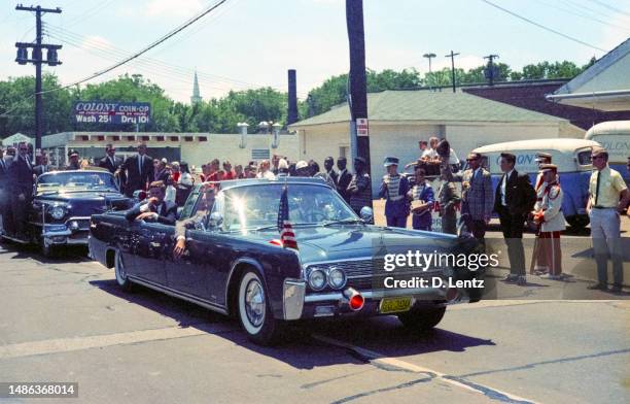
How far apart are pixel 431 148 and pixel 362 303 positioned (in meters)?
9.87

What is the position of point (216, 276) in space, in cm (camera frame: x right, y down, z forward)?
(-97, 74, 725)

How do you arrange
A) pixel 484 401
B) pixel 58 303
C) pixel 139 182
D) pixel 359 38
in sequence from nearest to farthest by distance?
pixel 484 401 → pixel 58 303 → pixel 359 38 → pixel 139 182

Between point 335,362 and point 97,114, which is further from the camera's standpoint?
point 97,114

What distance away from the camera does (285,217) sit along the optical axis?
25.2 ft

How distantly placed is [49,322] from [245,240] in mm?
2617

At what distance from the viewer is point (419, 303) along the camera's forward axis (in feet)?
21.7

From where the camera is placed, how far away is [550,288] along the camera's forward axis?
9.73m

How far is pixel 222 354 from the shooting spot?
6.48m

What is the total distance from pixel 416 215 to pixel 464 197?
0.81 metres

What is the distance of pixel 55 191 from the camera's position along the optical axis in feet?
47.1

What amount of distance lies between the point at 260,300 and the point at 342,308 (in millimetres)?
861

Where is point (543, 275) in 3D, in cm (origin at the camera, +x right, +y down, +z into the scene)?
(327, 106, 1054)

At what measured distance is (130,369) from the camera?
6.02m

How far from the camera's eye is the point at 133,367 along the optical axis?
6.08m

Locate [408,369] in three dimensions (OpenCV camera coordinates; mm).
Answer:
(743, 1335, 5855)

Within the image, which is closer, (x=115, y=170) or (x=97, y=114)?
(x=115, y=170)

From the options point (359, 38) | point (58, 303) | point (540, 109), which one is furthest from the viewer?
point (540, 109)

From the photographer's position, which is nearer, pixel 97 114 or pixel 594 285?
pixel 594 285

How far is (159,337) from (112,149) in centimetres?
1233

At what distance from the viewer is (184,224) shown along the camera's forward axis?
26.8ft

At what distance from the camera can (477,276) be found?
7207 millimetres

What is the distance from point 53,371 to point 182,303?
3.22 metres
